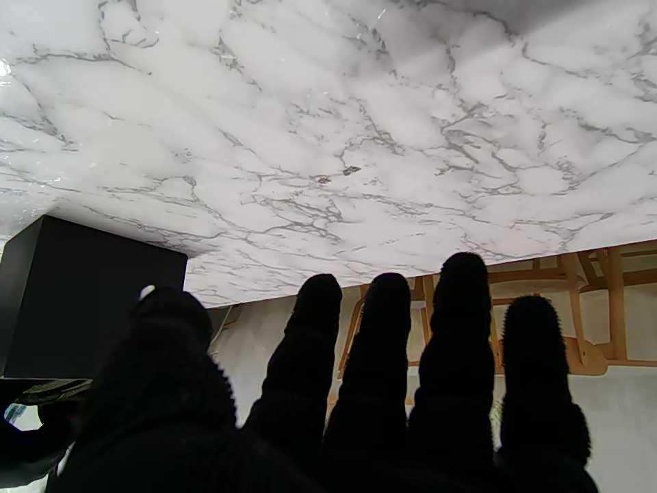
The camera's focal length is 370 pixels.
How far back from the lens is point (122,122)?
Roughly 22.7 centimetres from the viewpoint.

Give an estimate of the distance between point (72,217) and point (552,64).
39.9 centimetres

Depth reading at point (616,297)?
That's 52.0 centimetres.

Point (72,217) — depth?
I'd estimate 36.6 centimetres.

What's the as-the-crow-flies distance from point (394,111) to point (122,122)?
approx 15.6 centimetres

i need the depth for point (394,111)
Around 20.5 centimetres.

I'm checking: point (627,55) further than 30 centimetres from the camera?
No.

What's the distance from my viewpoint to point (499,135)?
21.9 centimetres, roughly.

